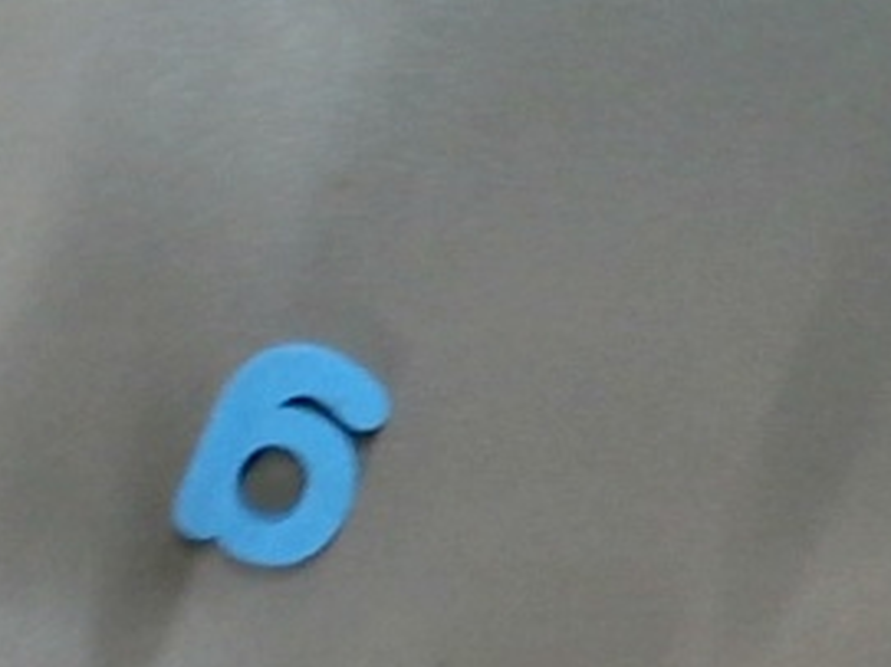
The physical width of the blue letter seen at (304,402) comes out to 2.3 cm.
